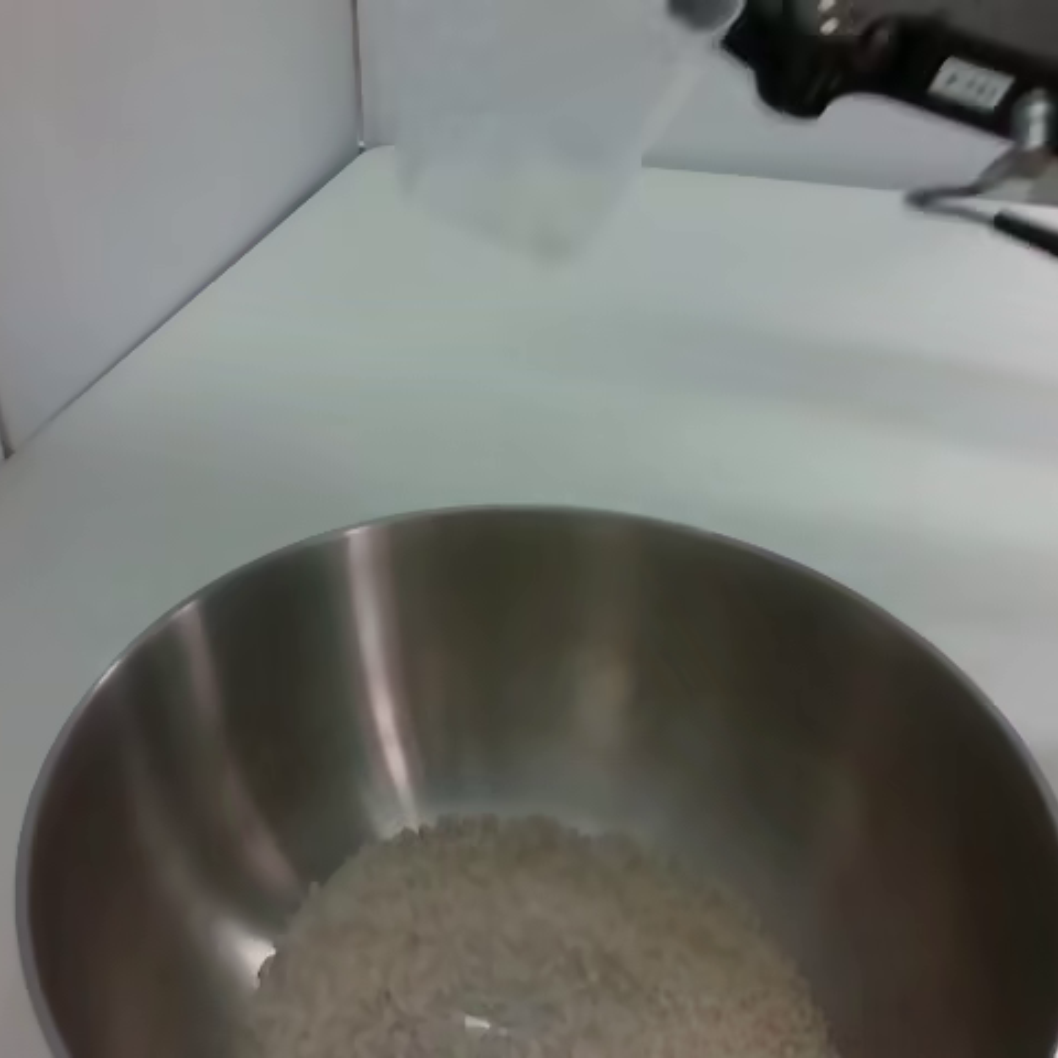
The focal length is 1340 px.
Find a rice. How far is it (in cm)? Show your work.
Position in the image: (488, 937)
Edge pixels: (283, 937), (765, 937)
Span in the image = 765 - 283 = 482 px
Actual span ≈ 12.7 cm
Distance = focal length * actual span / span in the image = 1340 * 12.7 / 482 = 35.3 cm
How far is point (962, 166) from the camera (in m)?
0.730
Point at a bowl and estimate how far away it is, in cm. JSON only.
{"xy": [655, 682], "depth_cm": 38.4}
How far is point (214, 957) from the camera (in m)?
0.350
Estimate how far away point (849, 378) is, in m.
0.587
